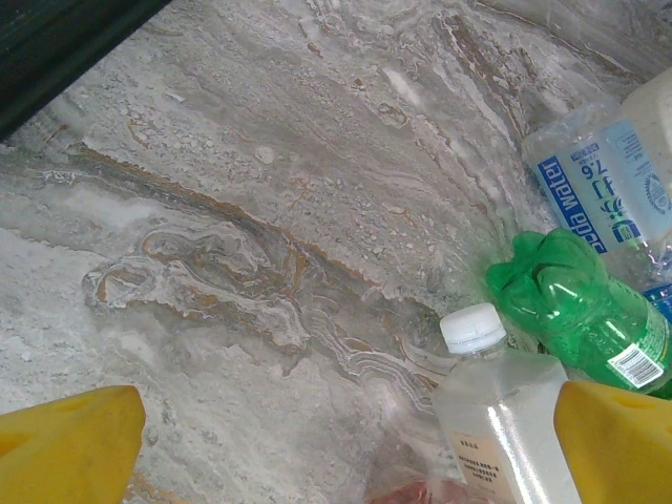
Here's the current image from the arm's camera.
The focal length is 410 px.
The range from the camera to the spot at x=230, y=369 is 7.5 inches.
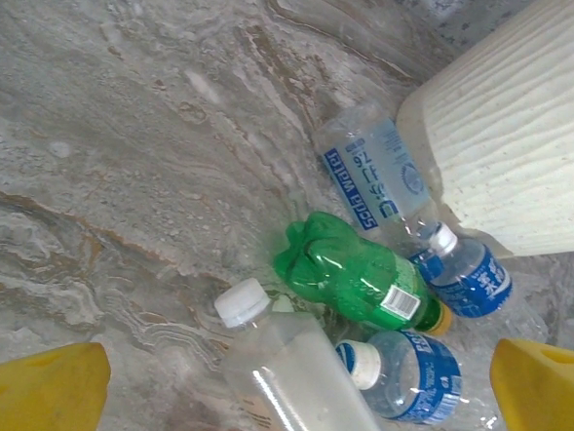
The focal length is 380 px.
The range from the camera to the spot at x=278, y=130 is 12.8 inches.
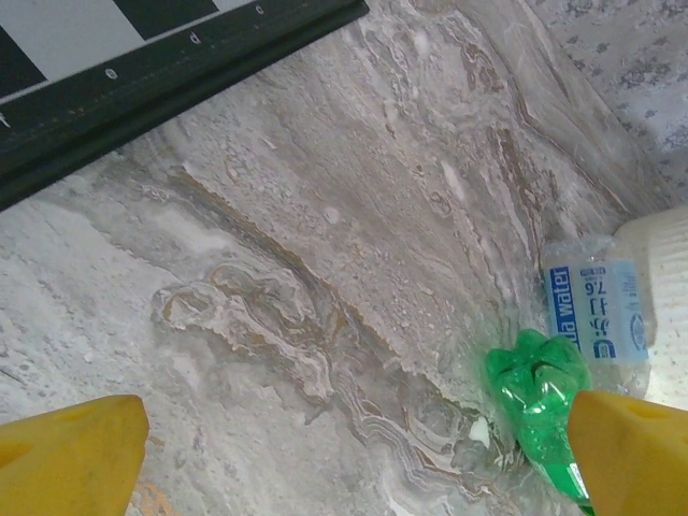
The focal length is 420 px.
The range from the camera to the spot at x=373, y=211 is 10.5 inches.
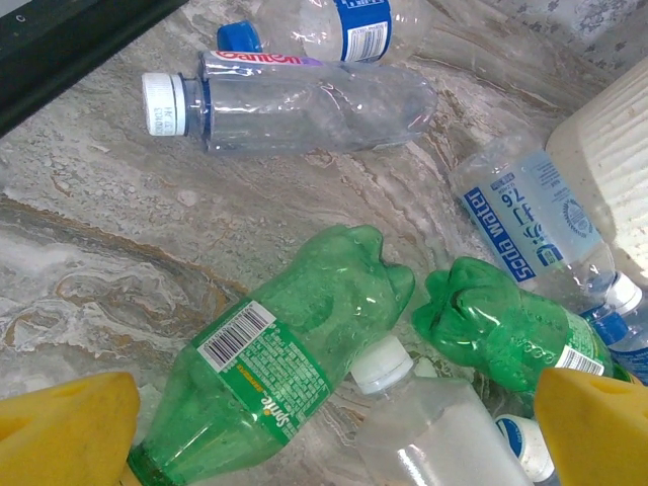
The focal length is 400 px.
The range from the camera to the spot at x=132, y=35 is 9.7 inches.
